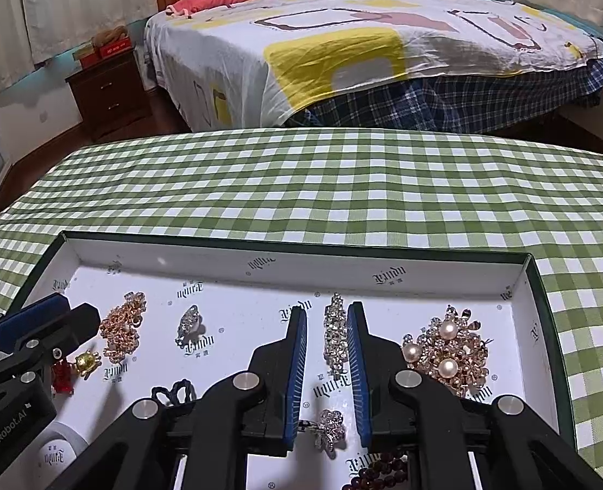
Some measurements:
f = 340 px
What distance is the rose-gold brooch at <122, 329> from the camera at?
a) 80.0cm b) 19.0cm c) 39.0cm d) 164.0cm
b) 19.0cm
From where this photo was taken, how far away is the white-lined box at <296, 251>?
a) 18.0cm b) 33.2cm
a) 18.0cm
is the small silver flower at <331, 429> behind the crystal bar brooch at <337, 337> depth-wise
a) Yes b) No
b) No
